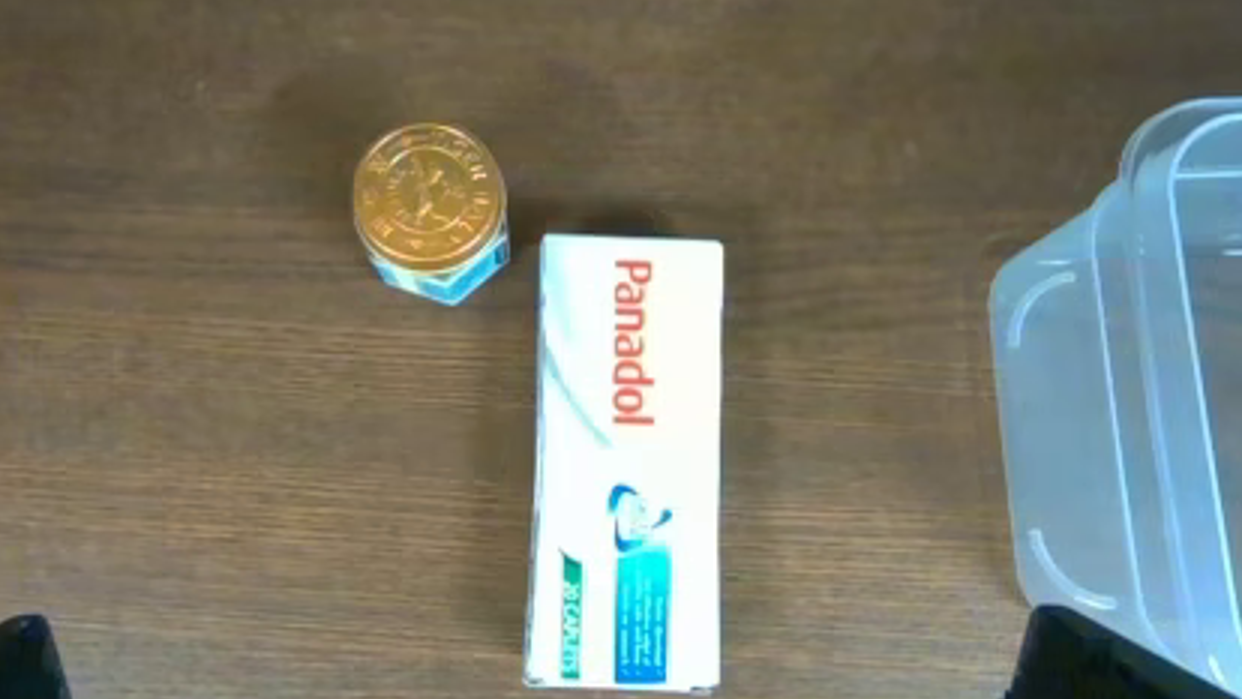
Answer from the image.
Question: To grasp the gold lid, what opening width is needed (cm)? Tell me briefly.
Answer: Around 3.9 cm across.

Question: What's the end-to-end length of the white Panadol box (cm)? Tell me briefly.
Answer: About 12.0 cm, I think.

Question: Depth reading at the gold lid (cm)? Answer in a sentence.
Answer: Its depth is about 25.2 cm.

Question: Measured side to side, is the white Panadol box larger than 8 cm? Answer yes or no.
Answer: no

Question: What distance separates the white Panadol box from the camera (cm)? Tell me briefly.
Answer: About 25.2 cm.

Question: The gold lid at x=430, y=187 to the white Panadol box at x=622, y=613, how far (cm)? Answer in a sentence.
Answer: They're about 12.1 cm apart.

